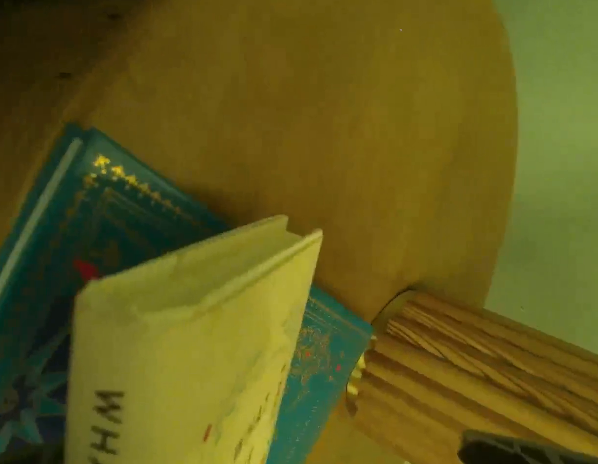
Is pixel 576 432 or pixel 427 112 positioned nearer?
pixel 576 432

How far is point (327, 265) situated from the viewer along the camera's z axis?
0.844ft

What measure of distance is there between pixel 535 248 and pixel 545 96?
0.239 metres

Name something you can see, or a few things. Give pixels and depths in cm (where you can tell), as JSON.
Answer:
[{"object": "white book", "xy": [183, 436]}, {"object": "turquoise book", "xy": [63, 300]}, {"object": "round wooden side table", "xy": [293, 96], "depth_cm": 20.3}]

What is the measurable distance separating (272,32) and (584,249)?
572 millimetres

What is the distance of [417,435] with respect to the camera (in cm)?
27.6

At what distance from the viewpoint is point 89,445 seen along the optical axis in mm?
69

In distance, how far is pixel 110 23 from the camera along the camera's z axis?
0.799ft

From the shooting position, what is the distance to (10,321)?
0.401ft

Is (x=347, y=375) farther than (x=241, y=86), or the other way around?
(x=347, y=375)

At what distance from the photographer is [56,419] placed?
0.454 ft

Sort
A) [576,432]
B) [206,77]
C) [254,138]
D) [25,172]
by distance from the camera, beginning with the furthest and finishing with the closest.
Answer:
[576,432]
[254,138]
[206,77]
[25,172]

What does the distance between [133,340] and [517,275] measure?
2.460ft

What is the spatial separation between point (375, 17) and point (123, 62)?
0.428ft

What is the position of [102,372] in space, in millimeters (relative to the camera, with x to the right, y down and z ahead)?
(-29, 20, 66)

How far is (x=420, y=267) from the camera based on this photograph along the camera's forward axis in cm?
34.6

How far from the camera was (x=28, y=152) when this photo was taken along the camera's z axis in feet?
0.467

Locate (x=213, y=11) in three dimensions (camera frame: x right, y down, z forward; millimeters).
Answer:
(-29, -75, 164)
